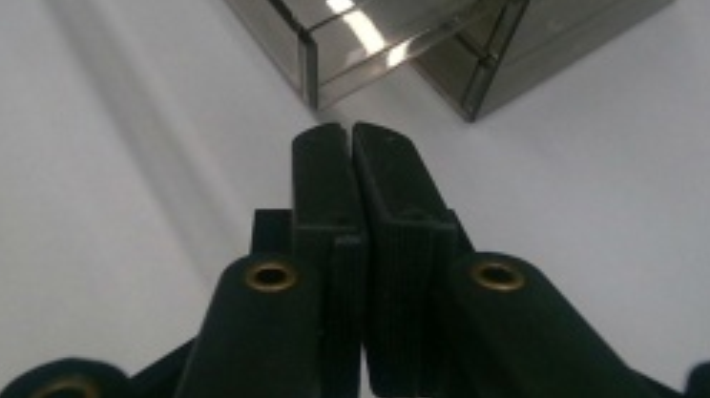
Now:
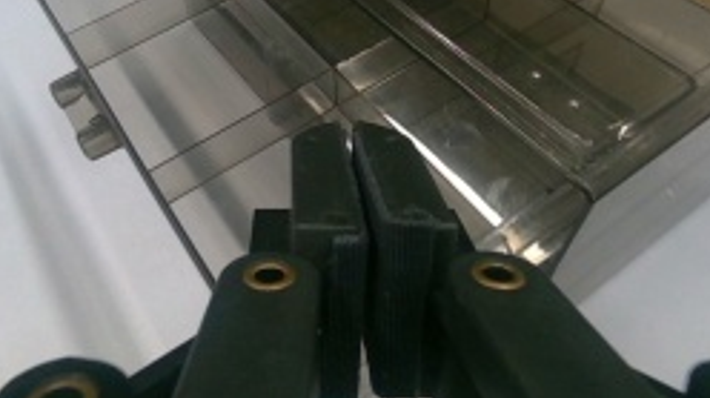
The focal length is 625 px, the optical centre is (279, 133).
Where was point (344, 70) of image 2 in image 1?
out of view
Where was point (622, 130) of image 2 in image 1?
out of view
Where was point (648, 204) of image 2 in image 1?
out of view
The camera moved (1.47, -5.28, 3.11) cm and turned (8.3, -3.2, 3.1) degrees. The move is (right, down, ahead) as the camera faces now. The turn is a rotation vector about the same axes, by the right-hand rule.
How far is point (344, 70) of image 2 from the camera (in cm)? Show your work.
Match in image 1: out of view, so can't triangulate
Estimated depth ≈ 19.8 cm
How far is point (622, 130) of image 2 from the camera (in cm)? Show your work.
Match in image 1: out of view, so can't triangulate
Estimated depth ≈ 14.8 cm
